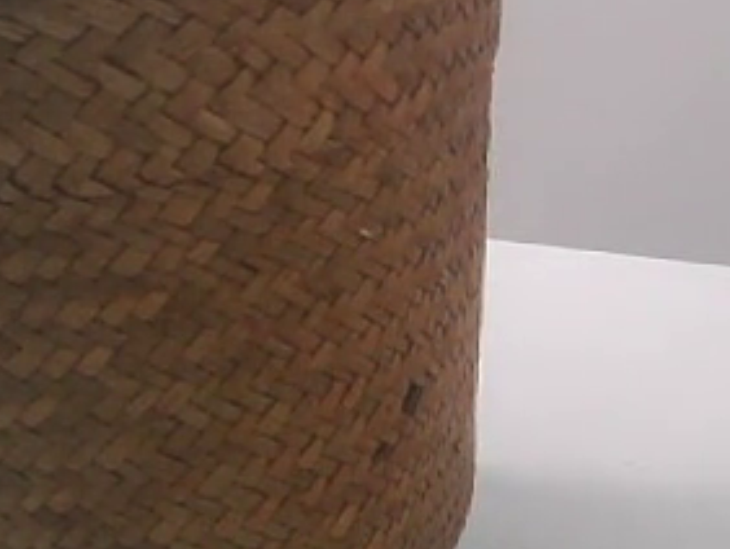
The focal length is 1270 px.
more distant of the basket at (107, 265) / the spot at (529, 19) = The spot at (529, 19).
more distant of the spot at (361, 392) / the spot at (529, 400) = The spot at (529, 400).
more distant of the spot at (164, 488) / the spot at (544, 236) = The spot at (544, 236).
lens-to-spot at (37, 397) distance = 28.9 cm.
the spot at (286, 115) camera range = 27.1 cm.
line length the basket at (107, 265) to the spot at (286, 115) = 4.8 cm.
